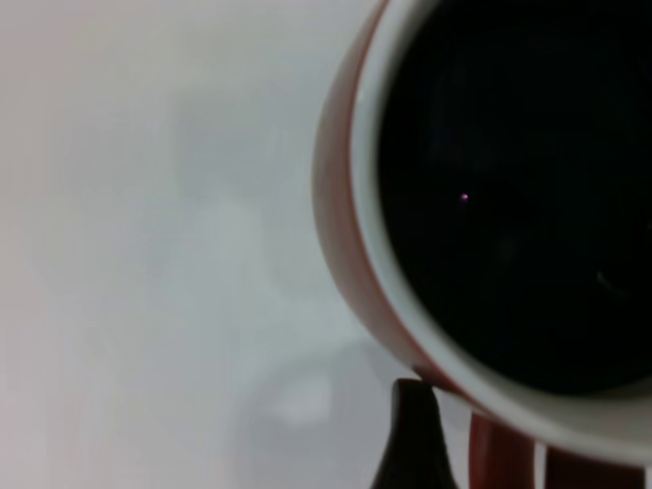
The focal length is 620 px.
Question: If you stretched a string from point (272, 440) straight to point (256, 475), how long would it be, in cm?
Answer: About 1 cm

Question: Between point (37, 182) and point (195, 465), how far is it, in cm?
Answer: About 9 cm

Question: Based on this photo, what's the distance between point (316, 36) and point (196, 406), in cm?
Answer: About 11 cm

